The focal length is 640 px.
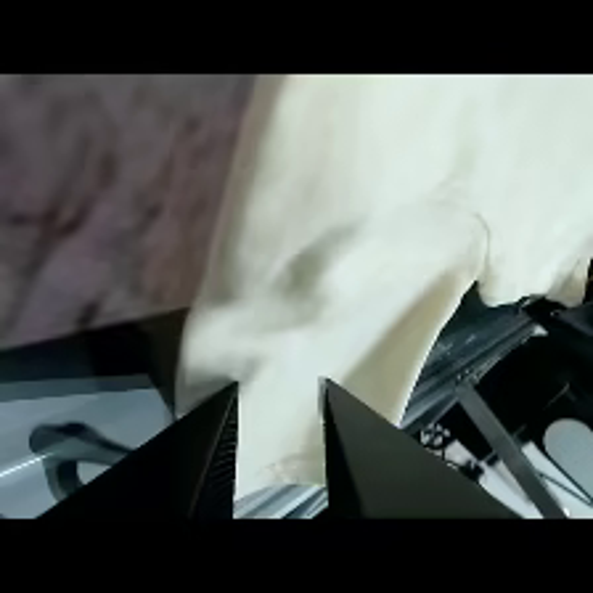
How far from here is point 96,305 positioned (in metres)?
0.17

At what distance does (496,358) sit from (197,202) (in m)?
0.57

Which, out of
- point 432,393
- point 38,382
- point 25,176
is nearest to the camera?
point 25,176

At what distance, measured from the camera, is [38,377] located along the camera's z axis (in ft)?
0.57

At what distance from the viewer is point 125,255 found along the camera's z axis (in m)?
0.16

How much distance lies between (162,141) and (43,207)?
3.0 cm

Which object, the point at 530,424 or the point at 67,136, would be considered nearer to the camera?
the point at 67,136

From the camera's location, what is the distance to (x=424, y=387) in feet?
1.77

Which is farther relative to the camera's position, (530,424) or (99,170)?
(530,424)

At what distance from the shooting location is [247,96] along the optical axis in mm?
151

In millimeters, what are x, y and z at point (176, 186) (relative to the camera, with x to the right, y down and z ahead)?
(-25, -30, 157)

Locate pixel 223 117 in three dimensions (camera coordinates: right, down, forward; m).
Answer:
(-0.013, -0.045, 0.151)

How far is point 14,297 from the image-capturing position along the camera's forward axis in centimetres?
14.7

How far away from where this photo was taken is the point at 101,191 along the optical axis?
141 millimetres

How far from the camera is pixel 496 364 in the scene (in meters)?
0.72

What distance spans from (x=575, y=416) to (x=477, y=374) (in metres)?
0.11

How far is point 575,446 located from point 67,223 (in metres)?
0.67

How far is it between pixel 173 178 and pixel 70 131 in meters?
0.04

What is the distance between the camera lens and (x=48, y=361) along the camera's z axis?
0.563 ft

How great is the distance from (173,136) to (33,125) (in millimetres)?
35

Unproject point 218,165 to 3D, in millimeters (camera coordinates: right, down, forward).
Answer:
(-15, -36, 163)

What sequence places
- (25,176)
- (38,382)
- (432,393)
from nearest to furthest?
1. (25,176)
2. (38,382)
3. (432,393)
